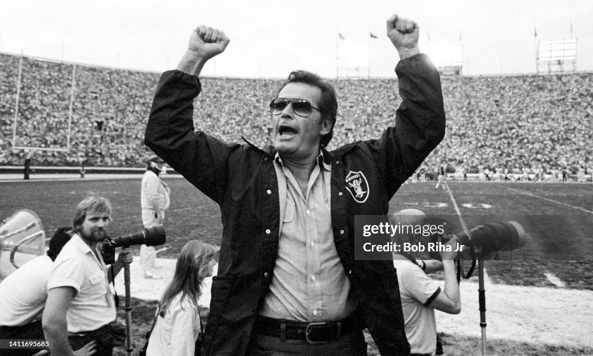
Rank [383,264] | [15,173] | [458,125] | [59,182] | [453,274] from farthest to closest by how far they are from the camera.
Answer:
[458,125]
[15,173]
[59,182]
[453,274]
[383,264]

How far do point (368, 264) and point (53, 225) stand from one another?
11.2 metres

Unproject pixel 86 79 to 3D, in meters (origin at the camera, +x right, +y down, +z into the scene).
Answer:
(-20.91, -9.84, 45.19)

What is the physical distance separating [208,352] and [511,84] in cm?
5263

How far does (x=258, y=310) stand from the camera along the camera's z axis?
1.81 metres

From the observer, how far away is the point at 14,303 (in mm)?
2963

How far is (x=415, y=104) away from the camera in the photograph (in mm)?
1936

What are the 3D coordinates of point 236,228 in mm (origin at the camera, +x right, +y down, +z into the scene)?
(-243, 205, 1838)

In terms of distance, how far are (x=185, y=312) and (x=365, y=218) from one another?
1.52 metres

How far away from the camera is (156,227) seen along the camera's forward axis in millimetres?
2910

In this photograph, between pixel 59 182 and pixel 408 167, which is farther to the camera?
pixel 59 182

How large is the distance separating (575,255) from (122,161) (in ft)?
120

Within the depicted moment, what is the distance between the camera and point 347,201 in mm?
1890

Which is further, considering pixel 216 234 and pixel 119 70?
pixel 119 70

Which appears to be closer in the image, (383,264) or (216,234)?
(383,264)

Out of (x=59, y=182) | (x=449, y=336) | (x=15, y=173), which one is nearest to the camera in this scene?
(x=449, y=336)

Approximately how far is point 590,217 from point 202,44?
15870 millimetres

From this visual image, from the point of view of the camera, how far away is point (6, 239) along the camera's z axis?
364 centimetres

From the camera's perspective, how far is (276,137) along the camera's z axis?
202 cm

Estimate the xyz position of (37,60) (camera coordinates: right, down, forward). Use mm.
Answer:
(-24334, -11091, 42688)

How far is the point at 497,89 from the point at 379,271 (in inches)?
2020

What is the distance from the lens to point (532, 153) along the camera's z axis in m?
39.4

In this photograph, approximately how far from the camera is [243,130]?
1848 inches
